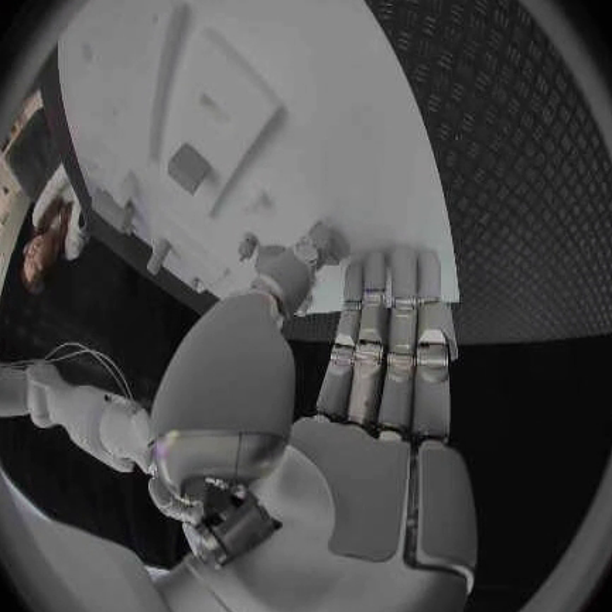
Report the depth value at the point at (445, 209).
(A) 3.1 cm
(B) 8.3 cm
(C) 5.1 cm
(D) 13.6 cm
B
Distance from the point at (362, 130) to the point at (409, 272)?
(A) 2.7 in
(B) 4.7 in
A
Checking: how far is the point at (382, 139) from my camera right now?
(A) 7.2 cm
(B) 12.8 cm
A
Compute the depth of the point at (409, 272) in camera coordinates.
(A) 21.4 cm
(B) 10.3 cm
B
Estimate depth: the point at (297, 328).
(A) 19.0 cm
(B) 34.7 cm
B
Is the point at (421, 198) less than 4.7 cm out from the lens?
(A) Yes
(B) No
B
